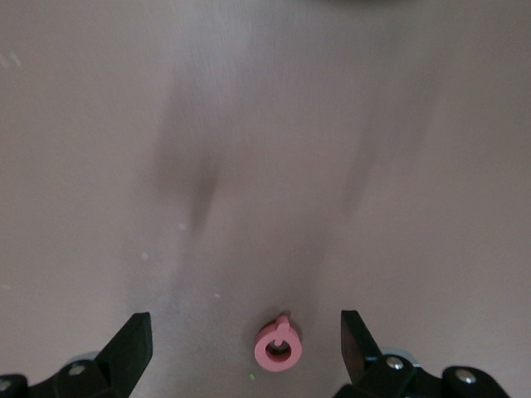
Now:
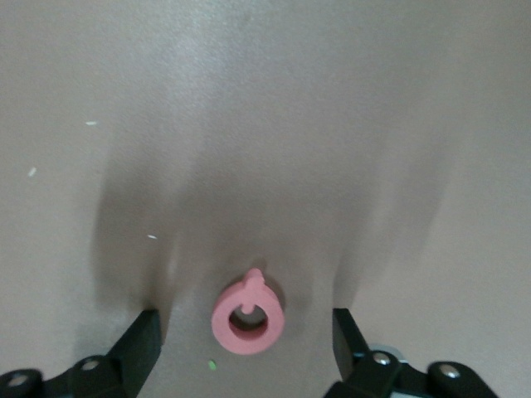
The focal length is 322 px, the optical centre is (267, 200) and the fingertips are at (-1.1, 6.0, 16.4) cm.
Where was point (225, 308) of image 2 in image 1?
[263, 342]
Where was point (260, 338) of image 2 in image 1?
[286, 360]
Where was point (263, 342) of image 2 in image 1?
[288, 362]
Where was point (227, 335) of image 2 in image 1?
[264, 359]
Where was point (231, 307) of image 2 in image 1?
[267, 341]
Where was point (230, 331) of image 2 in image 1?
[266, 356]
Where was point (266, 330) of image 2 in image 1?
[290, 355]
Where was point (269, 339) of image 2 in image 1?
[292, 361]
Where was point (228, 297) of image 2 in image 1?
[265, 335]
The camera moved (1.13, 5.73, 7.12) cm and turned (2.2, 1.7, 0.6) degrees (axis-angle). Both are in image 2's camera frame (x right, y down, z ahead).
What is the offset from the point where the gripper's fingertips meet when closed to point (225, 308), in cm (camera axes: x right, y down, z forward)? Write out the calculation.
Same point in image 1: (263, 342)
Lens distortion: small
Without the rotation = (263, 342) rotated by (-2.2, -1.7, -0.6) degrees = (255, 357)
Disparity in y = 357 - 308 = 49 px
Pixels from centre = 357 - 200 = 157 px
Depth = (focal length * move down - pixels from centre * move ahead) / disparity = (322 * 5.73 - 157 * 7.12) / 49 = (1845.06 - 1117.84) / 49 = 727.22 / 49 = 14.8 cm
Right of the camera = (x - centre x) * depth / focal length = (225 - 267) * 14.8 / 322 = -1.9 cm
Down from the camera = (y - centre y) * depth / focal length = (308 - 200) * 14.8 / 322 = 5.0 cm
From the fingertips = (right, down, depth) - fingertips = (-1.9, 5.0, 14.8) - (-1.1, 6.0, 16.4) = (-0.8, -1.0, -1.6) cm
Between the fingers? maybe
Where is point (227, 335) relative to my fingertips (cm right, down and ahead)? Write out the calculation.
Same point in image 1: (264, 359)
Lens distortion: small
Without the rotation = (264, 359) rotated by (-2.2, -1.7, -0.6) degrees = (256, 375)
Disparity in y = 375 - 335 = 40 px
Pixels from centre = 375 - 200 = 175 px
Depth = (focal length * move down - pixels from centre * move ahead) / disparity = (322 * 5.73 - 175 * 7.12) / 40 = (1845.06 - 1246) / 40 = 599.06 / 40 = 15.0 cm
Right of the camera = (x - centre x) * depth / focal length = (227 - 267) * 15.0 / 322 = -1.9 cm
Down from the camera = (y - centre y) * depth / focal length = (335 - 200) * 15.0 / 322 = 6.3 cm
From the fingertips = (right, down, depth) - fingertips = (-1.9, 6.3, 15.0) - (-1.1, 6.0, 16.4) = (-0.8, 0.3, -1.4) cm
Between the fingers? yes
